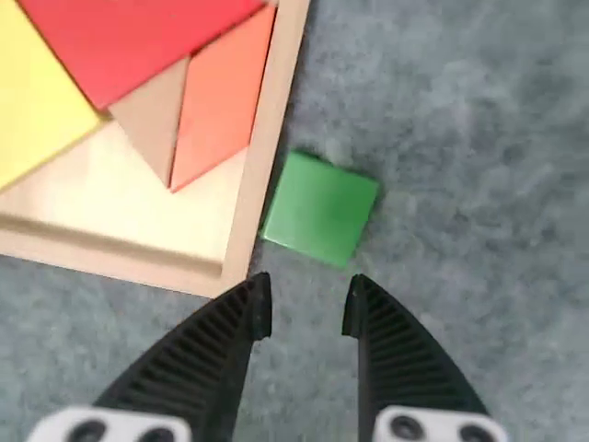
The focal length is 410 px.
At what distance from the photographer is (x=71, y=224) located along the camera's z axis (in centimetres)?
15.9

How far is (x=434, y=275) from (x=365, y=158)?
0.057 m

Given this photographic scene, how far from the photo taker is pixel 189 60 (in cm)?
14.0

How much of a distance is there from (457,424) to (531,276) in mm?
122

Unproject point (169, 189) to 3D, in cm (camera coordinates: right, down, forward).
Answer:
(-4.9, -1.2, 15.1)

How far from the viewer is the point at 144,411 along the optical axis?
0.254 ft

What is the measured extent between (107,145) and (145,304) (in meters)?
0.066

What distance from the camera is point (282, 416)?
0.627ft

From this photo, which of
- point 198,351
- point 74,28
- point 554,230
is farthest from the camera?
point 554,230

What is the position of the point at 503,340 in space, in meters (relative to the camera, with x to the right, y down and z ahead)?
(0.087, 0.052, 0.183)

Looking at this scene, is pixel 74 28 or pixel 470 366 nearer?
pixel 74 28

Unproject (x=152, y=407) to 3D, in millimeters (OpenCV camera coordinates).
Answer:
(-29, 35, 78)

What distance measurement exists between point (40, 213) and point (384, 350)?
138 mm

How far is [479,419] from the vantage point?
0.075 metres

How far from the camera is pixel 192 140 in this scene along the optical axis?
14.6cm

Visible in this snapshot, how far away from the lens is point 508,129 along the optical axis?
0.156 metres

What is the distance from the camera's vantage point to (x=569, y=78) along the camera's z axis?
0.152 metres

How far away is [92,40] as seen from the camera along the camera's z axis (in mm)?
136

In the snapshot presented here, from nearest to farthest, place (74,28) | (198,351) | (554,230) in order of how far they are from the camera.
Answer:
1. (198,351)
2. (74,28)
3. (554,230)

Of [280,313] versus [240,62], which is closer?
[240,62]

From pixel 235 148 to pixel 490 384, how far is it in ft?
0.506

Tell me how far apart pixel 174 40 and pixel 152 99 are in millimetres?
21
